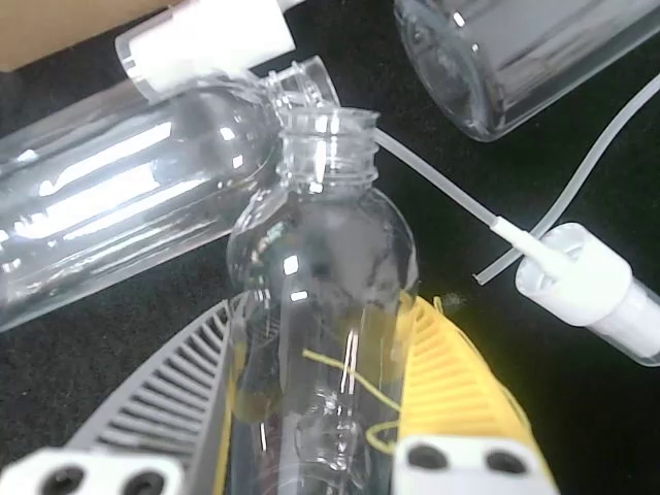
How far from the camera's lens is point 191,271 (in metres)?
0.14

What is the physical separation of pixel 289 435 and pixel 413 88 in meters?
0.10

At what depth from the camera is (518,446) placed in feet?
0.25

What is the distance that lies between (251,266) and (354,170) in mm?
29

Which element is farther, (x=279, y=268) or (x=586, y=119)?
(x=586, y=119)

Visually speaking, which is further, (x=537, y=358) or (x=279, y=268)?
(x=537, y=358)

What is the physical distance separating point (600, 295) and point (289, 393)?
0.266 feet

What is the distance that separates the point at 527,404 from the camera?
0.14m

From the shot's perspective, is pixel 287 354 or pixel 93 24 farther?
pixel 93 24

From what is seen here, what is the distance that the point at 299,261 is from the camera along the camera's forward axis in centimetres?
9.3

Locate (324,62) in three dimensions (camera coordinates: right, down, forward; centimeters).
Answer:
(0.2, -5.3, 13.9)

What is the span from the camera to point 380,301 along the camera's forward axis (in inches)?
3.79

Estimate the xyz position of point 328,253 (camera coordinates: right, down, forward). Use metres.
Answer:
(0.002, 0.002, 0.093)

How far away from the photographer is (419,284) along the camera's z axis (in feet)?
0.47

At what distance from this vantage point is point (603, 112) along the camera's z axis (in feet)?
0.45

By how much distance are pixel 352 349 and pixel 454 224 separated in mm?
63

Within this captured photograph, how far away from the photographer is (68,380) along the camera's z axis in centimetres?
15.0

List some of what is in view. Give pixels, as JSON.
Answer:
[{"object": "clear open-necked bottle", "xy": [319, 268]}]
